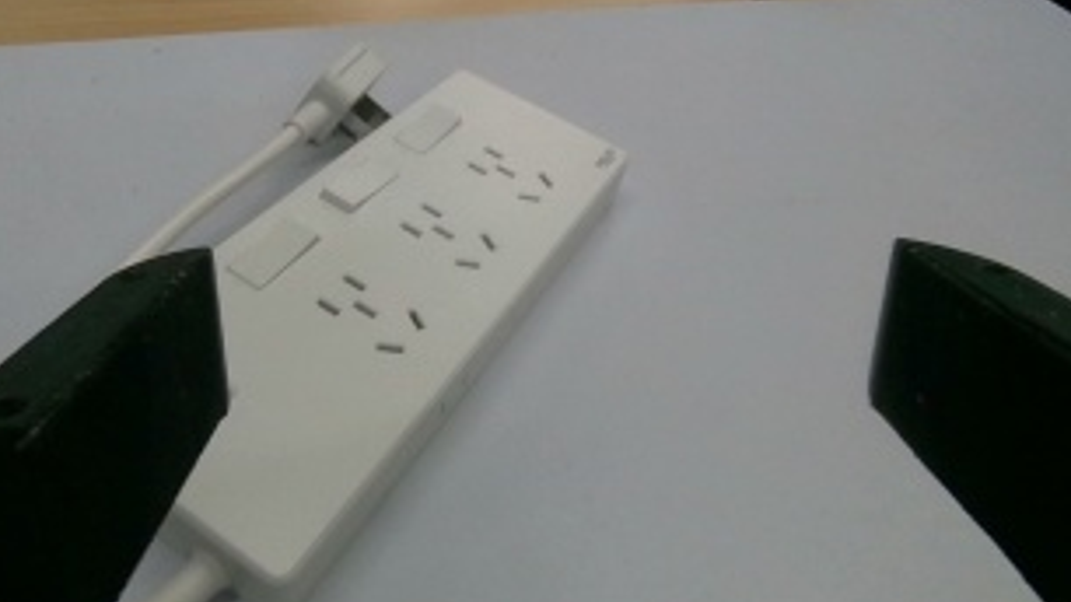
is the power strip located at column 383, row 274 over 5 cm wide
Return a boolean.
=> true
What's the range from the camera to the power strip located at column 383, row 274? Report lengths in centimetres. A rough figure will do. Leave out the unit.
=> 24
